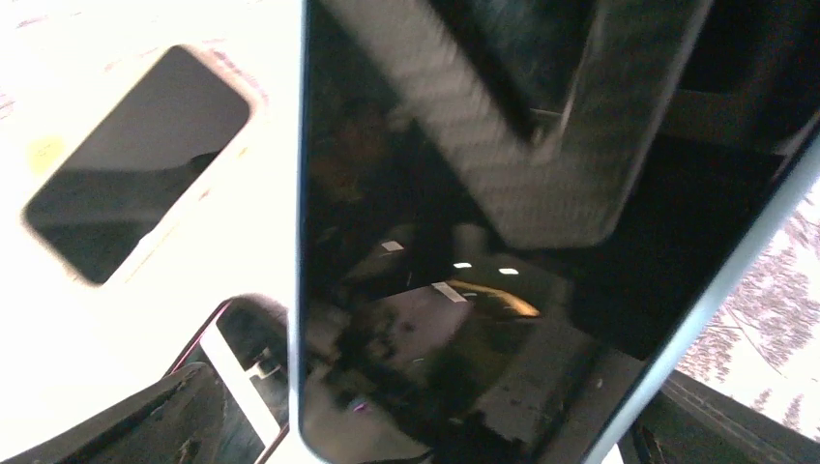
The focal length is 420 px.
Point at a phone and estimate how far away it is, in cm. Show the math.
Pixel: (109, 198)
Edge pixels: (60, 257), (227, 74)
Span in pixels = √((227 − 60)² + (257 − 74)²) = 248 px
True span ≈ 14.9 cm
Distance from the camera = focal length × true span ÷ span in pixels = 420 × 14.9 ÷ 248 = 25.2 cm
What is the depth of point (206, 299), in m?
0.250
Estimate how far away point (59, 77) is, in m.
0.263
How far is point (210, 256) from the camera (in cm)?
25.1
